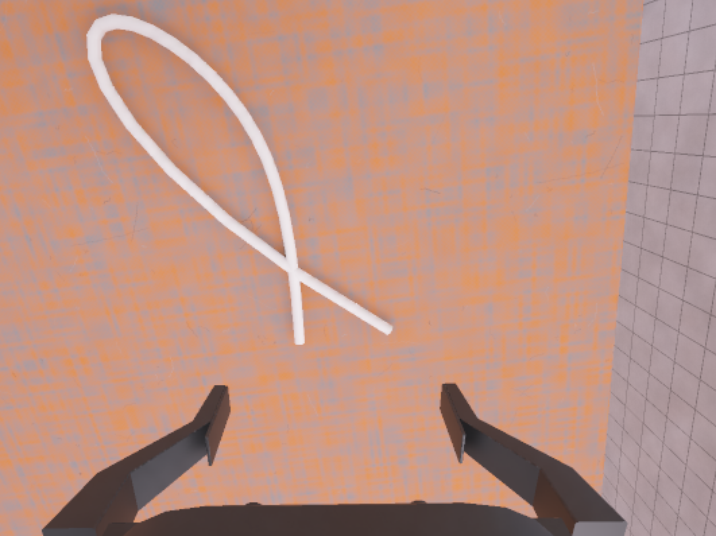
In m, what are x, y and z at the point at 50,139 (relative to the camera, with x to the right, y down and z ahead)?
(-0.149, -0.062, 0.213)

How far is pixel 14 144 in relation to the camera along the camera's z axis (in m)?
0.212

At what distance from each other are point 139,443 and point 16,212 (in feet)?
0.493

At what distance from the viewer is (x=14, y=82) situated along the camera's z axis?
20.4 centimetres

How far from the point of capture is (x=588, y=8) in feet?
0.685

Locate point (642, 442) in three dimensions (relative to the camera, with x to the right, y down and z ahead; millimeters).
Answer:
(500, 310, 802)

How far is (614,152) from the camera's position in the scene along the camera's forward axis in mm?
229

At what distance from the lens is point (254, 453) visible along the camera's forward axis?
274 mm

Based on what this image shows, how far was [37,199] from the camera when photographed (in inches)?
8.69

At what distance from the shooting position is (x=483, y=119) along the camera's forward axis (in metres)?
0.221

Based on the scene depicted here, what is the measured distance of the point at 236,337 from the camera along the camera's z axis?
249mm

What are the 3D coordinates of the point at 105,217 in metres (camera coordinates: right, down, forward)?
(-0.130, -0.025, 0.225)

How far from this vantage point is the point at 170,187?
22.2 centimetres
